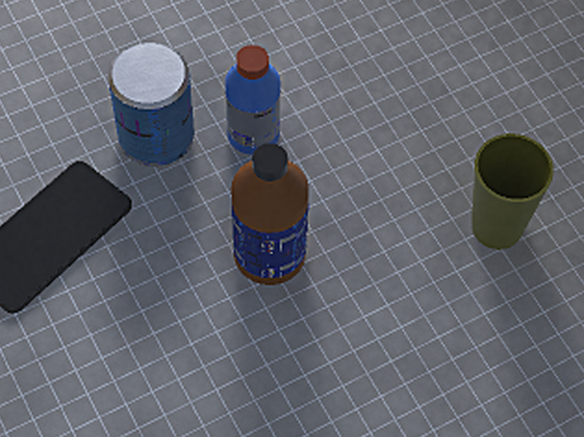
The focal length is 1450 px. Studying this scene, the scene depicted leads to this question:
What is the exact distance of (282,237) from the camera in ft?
4.22

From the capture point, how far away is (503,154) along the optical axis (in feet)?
4.39

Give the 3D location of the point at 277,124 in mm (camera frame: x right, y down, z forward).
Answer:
(-14, -91, 1410)

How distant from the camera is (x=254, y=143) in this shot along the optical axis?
4.638ft

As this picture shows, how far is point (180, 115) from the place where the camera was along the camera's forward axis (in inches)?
53.72

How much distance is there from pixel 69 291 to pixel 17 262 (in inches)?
2.18

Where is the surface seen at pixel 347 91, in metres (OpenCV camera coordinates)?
(0.056, -0.129, 1.470)

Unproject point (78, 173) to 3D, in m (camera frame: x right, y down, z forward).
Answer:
(-0.203, -0.044, 1.410)

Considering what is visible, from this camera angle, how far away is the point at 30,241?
1374 millimetres

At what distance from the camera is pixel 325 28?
1508 millimetres

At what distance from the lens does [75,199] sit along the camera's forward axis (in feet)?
4.58

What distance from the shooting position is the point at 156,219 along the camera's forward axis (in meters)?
1.40

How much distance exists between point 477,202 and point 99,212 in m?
0.36

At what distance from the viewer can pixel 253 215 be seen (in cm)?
125.8
